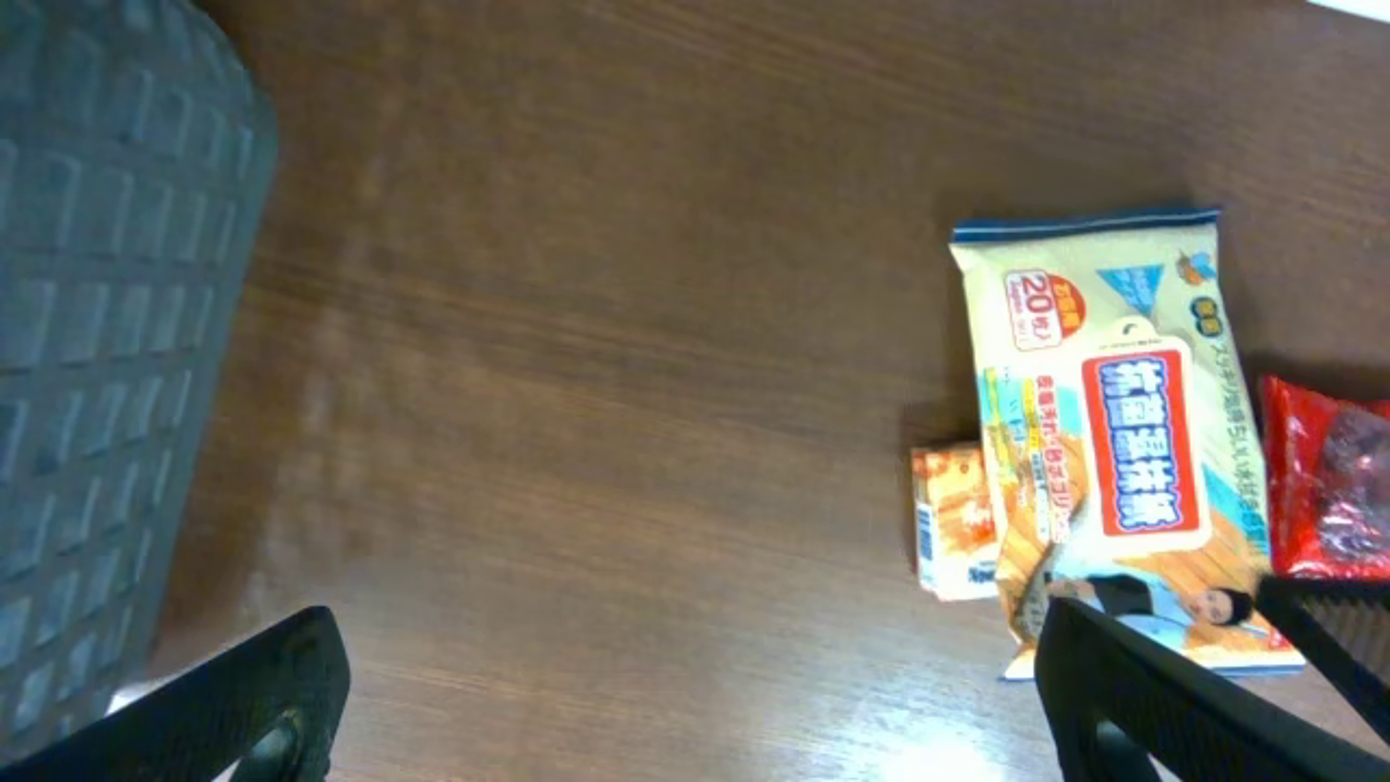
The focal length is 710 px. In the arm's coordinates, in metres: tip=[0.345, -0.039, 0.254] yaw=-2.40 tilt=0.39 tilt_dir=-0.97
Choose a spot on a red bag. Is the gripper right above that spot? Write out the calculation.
Red bag: at (1325, 433)
Going straight down, the gripper lands at: (666, 422)
Offset right in the image ≈ 0.328 m
Offset up in the image ≈ -0.002 m
Image right, in the arm's axes = (cos(yaw), sin(yaw)) = (cos(-2.40), sin(-2.40)) = (-0.737, -0.675)
Image up, in the arm's axes = (-sin(yaw), cos(yaw)) = (0.675, -0.737)
Move = offset right × image right + offset up × image up = 0.328 × (-0.737, -0.675) + (-0.002) × (0.675, -0.737) = (-0.243, -0.220) m
Goal = tip + move = (0.345, -0.039) + (-0.243, -0.220) = (0.102, -0.259) m
Distance to move = √((-0.243)² + (-0.220)²) = 0.328 m
Lined up (within 0.02 m)? 0.328 ≥ 0.02, so no
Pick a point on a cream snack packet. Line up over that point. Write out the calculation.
Cream snack packet: at (1117, 431)
Going straight down, the gripper lands at: (666, 422)
Offset right in the image ≈ 0.209 m
Offset up in the image ≈ 0.001 m
Image right, in the arm's axes = (cos(yaw), sin(yaw)) = (cos(-2.40), sin(-2.40)) = (-0.737, -0.675)
Image up, in the arm's axes = (-sin(yaw), cos(yaw)) = (0.675, -0.737)
Move = offset right × image right + offset up × image up = 0.209 × (-0.737, -0.675) + 0.001 × (0.675, -0.737) = (-0.153, -0.142) m
Goal = tip + move = (0.345, -0.039) + (-0.153, -0.142) = (0.192, -0.181) m
Distance to move = √((-0.153)² + (-0.142)²) = 0.209 m
Lined up before moving (within 0.02 m)? 0.209 ≥ 0.02, so no
